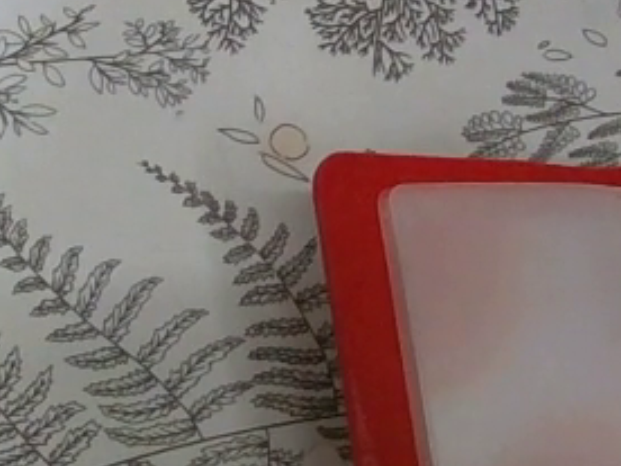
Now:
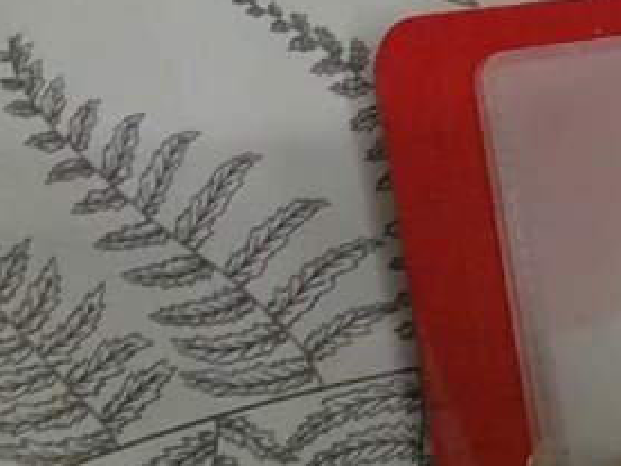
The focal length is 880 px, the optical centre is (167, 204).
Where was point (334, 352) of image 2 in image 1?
[210, 415]
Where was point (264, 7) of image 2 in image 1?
[167, 176]
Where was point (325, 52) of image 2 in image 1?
[207, 209]
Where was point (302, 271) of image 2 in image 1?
[189, 359]
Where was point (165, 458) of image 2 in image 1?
out of view
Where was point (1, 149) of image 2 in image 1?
out of view
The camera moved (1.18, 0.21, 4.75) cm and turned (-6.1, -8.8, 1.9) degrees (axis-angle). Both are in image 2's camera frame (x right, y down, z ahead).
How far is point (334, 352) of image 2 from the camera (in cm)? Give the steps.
Same point in image 1: (210, 415)
Lens distortion: small
Without the rotation = (210, 415) rotated by (6.1, 8.8, -1.9) degrees = (351, 317)
Parallax in y = 317 - 352 = -35 px
Pixels from centre = 317 - 204 = 113 px
Depth = (focal length · move down - pixels from centre · move ahead) / parallax = (880 · 0.21 - 113 · 4.75) / (-35) = (184.8 - 536.75) / (-35) = -351.95 / (-35) = 10.1 cm
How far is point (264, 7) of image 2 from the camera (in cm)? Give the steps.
Same point in image 1: (167, 176)
Lens distortion: small
Without the rotation = (167, 176) rotated by (6.1, 8.8, -1.9) degrees = (301, 78)
Parallax in y = 78 - 7 = 71 px
Pixels from centre = 78 - 204 = -126 px
Depth = (focal length · move down - pixels from centre · move ahead) / parallax = (880 · 0.21 - (-126) · 4.75) / 71 = (184.8 - (-598.5)) / 71 = 783.3 / 71 = 11.0 cm
